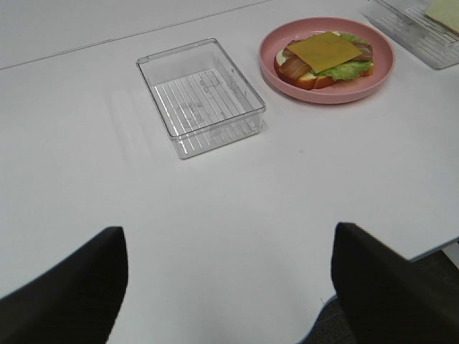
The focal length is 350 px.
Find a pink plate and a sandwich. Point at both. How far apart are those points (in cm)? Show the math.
Pink plate: at (353, 89), depth ~ 53.6 cm
Sandwich: at (318, 61), depth ~ 54.1 cm
Difference across the image ~ 6.8 cm
Depth difference = 54.1 - 53.6 = 0.5 cm
Total distance = sqrt(difference across the image**2 + depth difference**2) = sqrt(6.8**2 + 0.5**2) = 6.8 cm
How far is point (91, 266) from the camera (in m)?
0.092
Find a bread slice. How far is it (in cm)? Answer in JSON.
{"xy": [308, 82], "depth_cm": 53.3}
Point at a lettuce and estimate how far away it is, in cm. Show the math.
Location: (348, 71)
Edges: (325, 76), (372, 64)
Apparent span = sqrt((372 - 325)**2 + (76 - 64)**2) = 49 px
Real span ~ 7.6 cm
Depth = focal length * real span / apparent span = 350 * 7.6 / 49 = 54.3 cm
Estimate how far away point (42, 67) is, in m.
0.626
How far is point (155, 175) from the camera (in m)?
0.456
